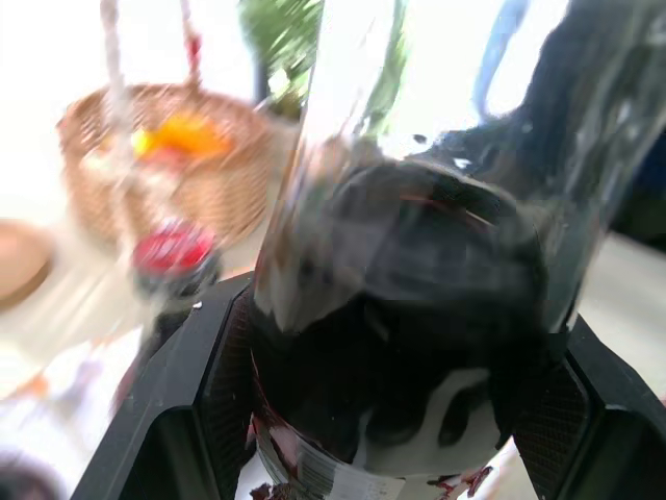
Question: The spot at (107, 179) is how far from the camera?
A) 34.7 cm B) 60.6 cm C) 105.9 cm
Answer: A

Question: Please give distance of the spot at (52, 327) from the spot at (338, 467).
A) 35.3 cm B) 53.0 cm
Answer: A

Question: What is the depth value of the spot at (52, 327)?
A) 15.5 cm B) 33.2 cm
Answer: B

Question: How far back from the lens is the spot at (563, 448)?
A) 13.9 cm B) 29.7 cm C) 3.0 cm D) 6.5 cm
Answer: D

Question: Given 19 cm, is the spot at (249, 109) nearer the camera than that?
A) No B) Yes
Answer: A

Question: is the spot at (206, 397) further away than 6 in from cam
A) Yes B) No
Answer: B

